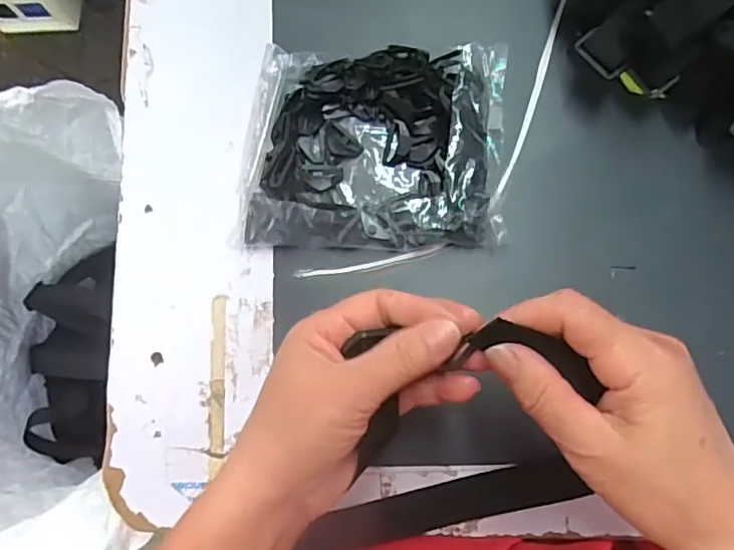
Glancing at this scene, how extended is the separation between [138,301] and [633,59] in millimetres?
357

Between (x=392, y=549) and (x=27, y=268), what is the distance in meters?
0.527

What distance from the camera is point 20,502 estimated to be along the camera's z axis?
516mm

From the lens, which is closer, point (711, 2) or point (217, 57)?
point (711, 2)

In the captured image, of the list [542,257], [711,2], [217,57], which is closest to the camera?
[711,2]

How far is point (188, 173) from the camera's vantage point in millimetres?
416

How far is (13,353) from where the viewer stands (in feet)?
2.167

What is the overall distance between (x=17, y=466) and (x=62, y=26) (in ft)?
1.350

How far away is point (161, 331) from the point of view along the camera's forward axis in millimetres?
399

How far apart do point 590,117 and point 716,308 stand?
0.489 feet

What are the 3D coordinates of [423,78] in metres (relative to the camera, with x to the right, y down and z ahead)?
(0.038, -0.133, 0.396)

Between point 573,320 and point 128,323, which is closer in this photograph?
point 573,320

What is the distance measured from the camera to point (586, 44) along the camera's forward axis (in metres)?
0.368

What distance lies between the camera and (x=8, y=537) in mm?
466

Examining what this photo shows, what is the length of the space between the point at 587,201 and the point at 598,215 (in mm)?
12

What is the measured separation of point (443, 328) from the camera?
26.3cm

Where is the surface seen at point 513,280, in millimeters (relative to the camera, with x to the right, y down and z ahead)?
(97, 4, 389)

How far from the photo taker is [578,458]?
24.0 cm

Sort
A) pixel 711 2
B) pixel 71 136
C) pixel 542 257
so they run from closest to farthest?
pixel 711 2 < pixel 542 257 < pixel 71 136

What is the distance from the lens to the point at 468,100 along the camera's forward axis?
1.265 ft

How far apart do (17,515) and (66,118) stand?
0.336 metres

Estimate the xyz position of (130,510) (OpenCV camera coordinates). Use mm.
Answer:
(-153, 152, 379)

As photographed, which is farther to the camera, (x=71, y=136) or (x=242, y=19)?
(x=71, y=136)
